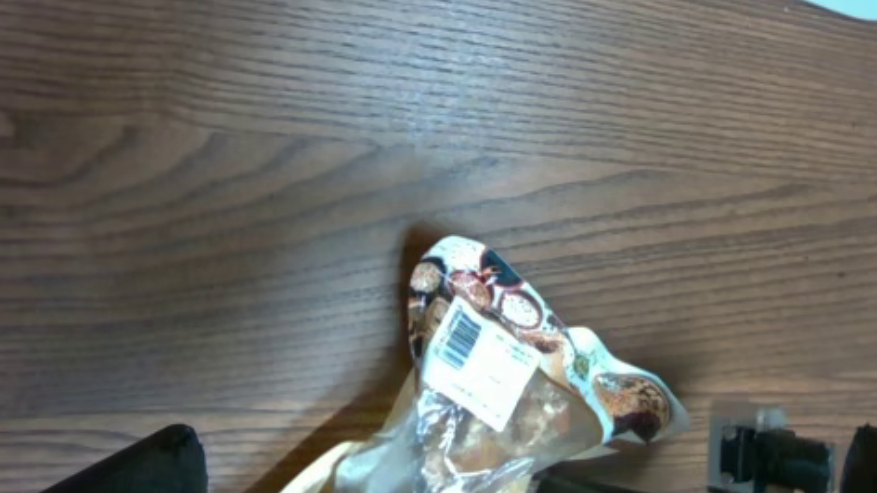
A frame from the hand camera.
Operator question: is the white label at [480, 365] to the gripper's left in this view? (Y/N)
Y
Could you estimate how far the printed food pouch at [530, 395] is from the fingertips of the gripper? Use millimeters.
approx 175 mm
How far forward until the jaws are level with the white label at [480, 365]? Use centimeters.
13.9 cm forward.
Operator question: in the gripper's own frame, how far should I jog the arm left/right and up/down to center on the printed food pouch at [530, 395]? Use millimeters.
7 mm right / 104 mm down.
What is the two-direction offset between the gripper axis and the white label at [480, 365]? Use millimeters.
14 mm left / 87 mm down.
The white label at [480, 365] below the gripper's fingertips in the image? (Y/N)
N.
